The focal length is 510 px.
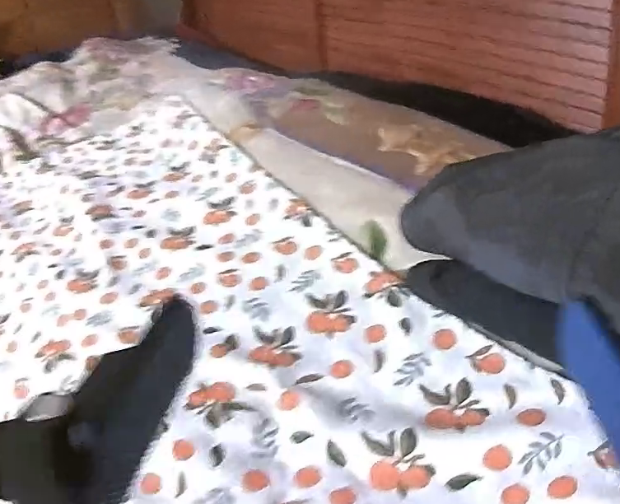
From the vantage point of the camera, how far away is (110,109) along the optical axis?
3.640ft

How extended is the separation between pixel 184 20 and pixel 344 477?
1.600m

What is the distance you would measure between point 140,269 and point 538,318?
1.486 feet

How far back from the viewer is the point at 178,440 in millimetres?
396

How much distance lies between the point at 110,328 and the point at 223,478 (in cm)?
23.3

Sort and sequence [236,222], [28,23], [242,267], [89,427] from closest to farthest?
[89,427] < [242,267] < [236,222] < [28,23]

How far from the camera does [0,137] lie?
43.56 inches

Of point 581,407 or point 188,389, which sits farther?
point 188,389

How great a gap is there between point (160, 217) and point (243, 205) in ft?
0.414

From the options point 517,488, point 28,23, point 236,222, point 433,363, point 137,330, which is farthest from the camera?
point 28,23

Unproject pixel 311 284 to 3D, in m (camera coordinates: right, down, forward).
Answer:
(0.001, 0.034, 0.528)

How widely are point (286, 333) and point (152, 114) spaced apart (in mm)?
667

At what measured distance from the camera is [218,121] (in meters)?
0.827

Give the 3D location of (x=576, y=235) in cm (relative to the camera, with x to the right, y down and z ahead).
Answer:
(18.3, -0.7, 31.7)

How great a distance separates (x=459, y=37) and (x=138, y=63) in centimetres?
99.9

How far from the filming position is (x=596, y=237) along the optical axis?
1.006 feet

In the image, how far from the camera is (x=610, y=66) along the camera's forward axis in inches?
21.58

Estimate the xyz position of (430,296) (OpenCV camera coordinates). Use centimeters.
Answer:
(10.5, 4.1, 44.2)

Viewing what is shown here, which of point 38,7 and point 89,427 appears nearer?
point 89,427

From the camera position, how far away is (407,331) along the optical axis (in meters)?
0.445

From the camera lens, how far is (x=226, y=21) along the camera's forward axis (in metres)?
1.385

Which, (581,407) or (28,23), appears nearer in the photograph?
(581,407)

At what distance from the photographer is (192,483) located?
36.3cm
